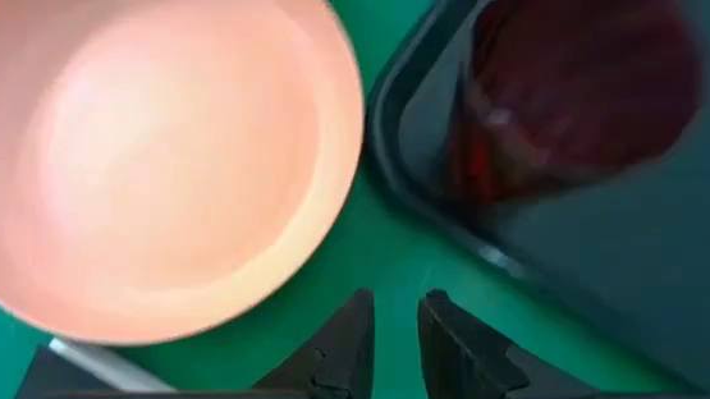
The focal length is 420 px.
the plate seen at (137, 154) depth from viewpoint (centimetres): 27.2
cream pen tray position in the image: Not in frame
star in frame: False
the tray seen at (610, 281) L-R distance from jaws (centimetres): right 15.3
